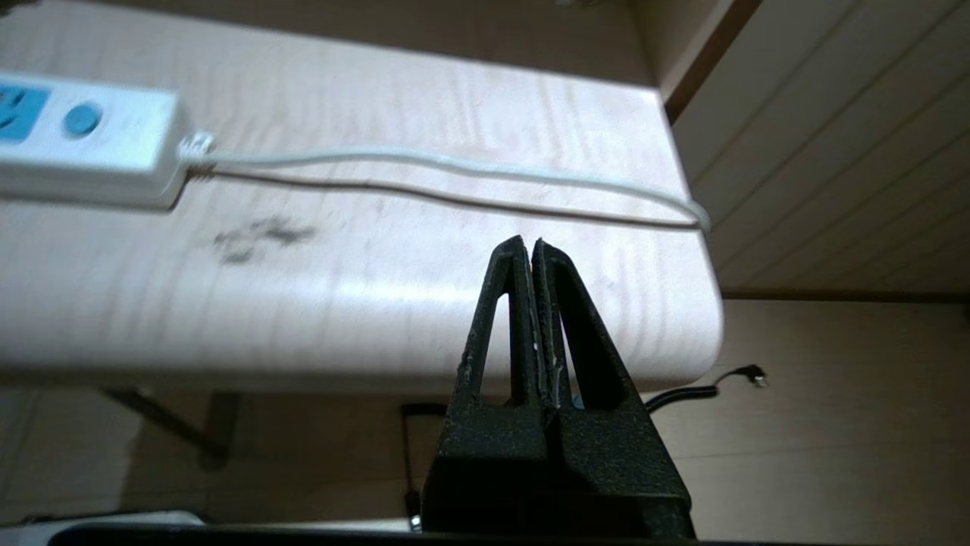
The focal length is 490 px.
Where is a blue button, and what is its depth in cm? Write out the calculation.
Location: (82, 119)
Edge pixels: (68, 133), (95, 106)
Apparent size = sqrt((95 - 68)^2 + (133 - 106)^2) = 38 px
Actual size ≈ 1.7 cm
Distance = focal length * actual size / apparent size = 490 * 1.7 / 38 = 21.9 cm
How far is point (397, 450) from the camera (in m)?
0.997
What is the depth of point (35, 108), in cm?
22.3
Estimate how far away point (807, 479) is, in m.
1.153
